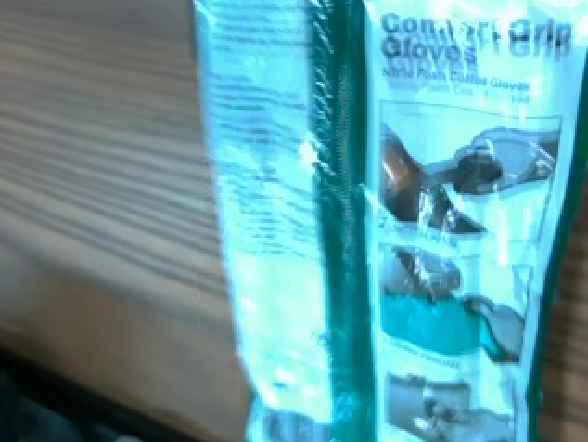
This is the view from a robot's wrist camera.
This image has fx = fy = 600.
**Question:** Is the spot at pixel column 310, row 396 more in the foreground than the spot at pixel column 442, row 309? Answer yes or no.
**Answer:** no

**Question:** How far away from the viewer does the spot at pixel column 405, row 194 sit?
**Answer:** 18.7 centimeters

**Question:** Please tell me the depth of the spot at pixel column 410, row 88 as seen from the camera.
**Answer:** 17.1 centimeters

**Question:** Let me know the depth of the spot at pixel column 492, row 95.
**Answer:** 16.1 centimeters

**Question:** Is the spot at pixel column 169, row 270 farther from the camera than the spot at pixel column 340, row 147, or is it the other way around?
**Answer:** the spot at pixel column 169, row 270

**Question:** I need the actual distance from the spot at pixel column 169, row 270 to the spot at pixel column 492, row 95, not the on-screen one.
**Answer:** 18.7 centimeters

